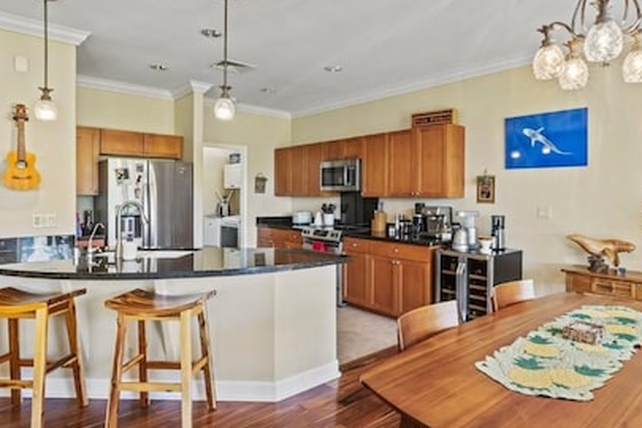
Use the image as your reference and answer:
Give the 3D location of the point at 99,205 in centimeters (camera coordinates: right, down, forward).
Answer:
(-244, -11, 500)

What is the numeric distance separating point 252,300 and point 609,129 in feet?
10.1

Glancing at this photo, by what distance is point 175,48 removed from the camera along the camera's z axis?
12.8ft

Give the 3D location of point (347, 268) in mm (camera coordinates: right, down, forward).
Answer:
(344, 637, 5055)

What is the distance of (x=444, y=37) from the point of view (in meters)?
3.39

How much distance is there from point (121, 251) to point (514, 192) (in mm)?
3345

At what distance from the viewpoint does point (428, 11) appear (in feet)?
9.60

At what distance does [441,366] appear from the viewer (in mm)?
1397

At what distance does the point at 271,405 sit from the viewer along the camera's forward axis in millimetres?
2754

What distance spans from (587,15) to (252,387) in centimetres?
354

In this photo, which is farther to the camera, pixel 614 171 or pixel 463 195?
pixel 463 195

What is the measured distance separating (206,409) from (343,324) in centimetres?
189

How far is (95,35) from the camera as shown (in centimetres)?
362

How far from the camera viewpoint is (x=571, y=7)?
8.93ft

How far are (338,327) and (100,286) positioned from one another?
2172mm

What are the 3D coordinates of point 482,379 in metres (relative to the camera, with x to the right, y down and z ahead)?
(0.50, 0.51, 1.29)

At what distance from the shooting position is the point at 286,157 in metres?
6.44

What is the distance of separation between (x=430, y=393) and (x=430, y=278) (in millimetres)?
3001

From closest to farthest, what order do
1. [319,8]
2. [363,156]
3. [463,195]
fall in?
[319,8] → [463,195] → [363,156]

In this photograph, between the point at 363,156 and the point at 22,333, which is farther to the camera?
the point at 363,156

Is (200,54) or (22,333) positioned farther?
(200,54)

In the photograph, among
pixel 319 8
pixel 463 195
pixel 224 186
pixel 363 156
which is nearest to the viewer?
pixel 319 8

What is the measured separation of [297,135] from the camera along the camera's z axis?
6.73 metres
